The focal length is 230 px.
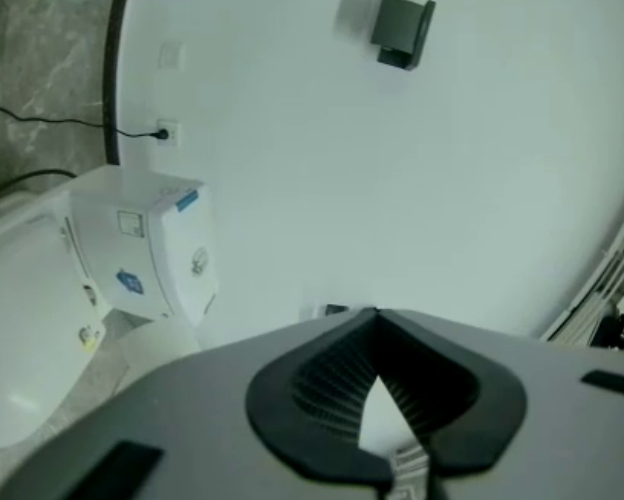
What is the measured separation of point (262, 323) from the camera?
1171mm

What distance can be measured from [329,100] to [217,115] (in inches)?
13.65

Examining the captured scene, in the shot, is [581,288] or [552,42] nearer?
[552,42]

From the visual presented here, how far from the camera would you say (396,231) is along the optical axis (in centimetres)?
77.3

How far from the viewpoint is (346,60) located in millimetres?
483

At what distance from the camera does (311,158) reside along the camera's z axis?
26.52 inches

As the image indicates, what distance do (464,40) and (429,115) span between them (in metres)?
0.243

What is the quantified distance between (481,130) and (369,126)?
1.156 feet

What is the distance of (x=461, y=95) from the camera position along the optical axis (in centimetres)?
46.3

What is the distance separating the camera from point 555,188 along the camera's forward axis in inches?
20.77

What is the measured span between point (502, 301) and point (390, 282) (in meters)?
0.614

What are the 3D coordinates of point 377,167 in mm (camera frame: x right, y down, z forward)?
(192, -252, 653)

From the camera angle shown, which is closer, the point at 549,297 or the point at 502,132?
the point at 502,132

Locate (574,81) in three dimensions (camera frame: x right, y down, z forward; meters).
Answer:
(0.801, -0.508, 0.293)

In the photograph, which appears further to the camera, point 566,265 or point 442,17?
point 566,265

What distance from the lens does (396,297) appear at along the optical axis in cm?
95.7

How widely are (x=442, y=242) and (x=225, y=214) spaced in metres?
0.805

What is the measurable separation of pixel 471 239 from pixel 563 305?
3.058 ft

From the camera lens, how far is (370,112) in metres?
0.558

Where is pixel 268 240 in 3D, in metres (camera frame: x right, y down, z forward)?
(-0.162, -0.032, 0.886)

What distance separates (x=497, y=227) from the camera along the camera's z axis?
2.221ft
